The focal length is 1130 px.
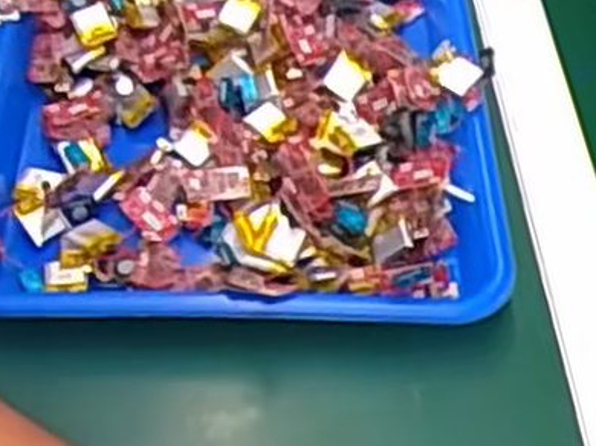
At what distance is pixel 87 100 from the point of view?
0.58m

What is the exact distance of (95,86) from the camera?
580 millimetres

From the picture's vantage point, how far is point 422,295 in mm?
484

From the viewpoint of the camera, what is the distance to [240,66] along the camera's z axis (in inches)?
22.24

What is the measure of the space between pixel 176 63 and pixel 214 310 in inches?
5.65

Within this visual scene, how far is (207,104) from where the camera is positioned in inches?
22.02

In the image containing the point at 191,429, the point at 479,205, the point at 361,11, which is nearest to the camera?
the point at 191,429

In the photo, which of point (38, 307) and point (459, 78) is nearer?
point (38, 307)

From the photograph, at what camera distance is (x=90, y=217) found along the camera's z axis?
525 millimetres

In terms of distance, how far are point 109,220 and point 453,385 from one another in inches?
6.94

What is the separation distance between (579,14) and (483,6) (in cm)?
6.2

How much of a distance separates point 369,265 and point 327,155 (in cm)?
6.1

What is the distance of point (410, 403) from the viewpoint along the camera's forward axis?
18.99 inches

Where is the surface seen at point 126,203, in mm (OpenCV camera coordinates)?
(-80, -9, 528)

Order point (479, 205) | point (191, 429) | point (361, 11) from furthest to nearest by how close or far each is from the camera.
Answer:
point (361, 11)
point (479, 205)
point (191, 429)

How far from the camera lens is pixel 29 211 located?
20.37 inches

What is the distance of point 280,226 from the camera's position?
1.650 ft

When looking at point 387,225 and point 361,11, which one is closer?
point 387,225

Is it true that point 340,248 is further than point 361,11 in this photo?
No

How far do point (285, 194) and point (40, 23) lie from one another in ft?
0.57

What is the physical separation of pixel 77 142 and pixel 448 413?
0.710 feet

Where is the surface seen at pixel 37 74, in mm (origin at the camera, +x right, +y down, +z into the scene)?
(-132, -76, 574)

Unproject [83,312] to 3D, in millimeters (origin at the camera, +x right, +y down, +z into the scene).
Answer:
(-90, 37, 476)
